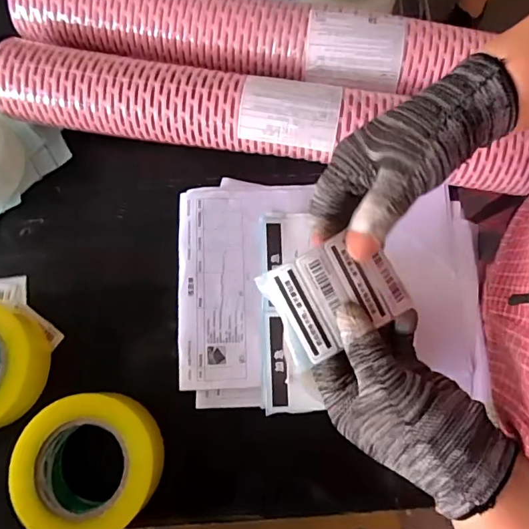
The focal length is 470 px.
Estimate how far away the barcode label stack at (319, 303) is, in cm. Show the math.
Endpoints: (284, 332), (393, 270)
Physical size ~ 8.6 cm
Size in pixels = sqrt((393 - 284)**2 + (332 - 270)**2) = 125 px
Distance from the camera = focal length * physical size / size in pixels = 470 * 8.6 / 125 = 32.3 cm
